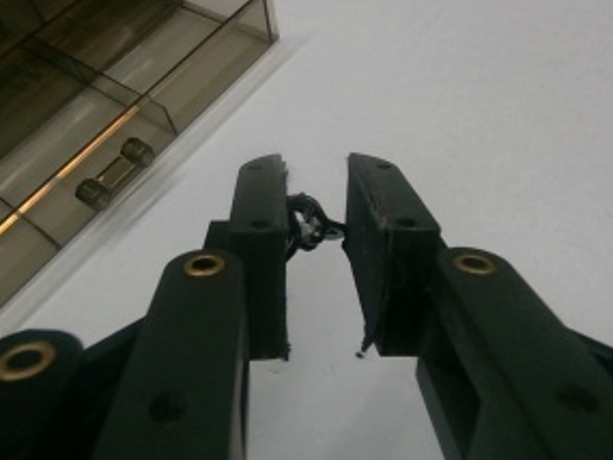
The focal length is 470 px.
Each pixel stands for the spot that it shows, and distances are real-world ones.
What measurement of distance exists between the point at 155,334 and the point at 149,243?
0.432 ft

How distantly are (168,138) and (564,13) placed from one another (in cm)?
19.9

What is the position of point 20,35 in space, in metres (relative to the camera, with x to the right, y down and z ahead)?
(-0.127, -0.086, 0.200)

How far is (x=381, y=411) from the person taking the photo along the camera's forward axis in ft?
0.483

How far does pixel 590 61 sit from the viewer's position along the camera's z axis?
0.211 m

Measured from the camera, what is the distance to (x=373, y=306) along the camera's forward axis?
3.67 inches

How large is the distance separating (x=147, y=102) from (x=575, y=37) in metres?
0.197

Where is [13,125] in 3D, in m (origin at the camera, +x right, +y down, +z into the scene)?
(-0.147, -0.052, 0.227)

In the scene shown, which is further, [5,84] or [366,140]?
[5,84]

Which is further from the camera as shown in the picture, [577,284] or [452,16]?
[452,16]

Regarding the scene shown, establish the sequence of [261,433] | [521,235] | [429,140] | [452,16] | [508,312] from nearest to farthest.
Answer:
[508,312]
[261,433]
[521,235]
[429,140]
[452,16]

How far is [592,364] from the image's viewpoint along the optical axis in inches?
2.35

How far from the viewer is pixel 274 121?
213 millimetres

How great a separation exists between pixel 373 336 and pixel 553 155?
0.136 meters

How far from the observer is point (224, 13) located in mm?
250

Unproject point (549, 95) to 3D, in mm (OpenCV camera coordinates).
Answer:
(105, -58, 203)

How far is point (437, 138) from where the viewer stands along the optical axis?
0.650 ft

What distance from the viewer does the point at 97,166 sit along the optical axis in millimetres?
182

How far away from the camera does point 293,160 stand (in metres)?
0.201

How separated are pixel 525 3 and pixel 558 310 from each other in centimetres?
16.3

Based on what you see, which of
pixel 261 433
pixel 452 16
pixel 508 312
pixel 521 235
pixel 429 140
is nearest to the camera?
pixel 508 312

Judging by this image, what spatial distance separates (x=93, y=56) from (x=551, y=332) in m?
0.259

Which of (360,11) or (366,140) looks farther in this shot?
(360,11)
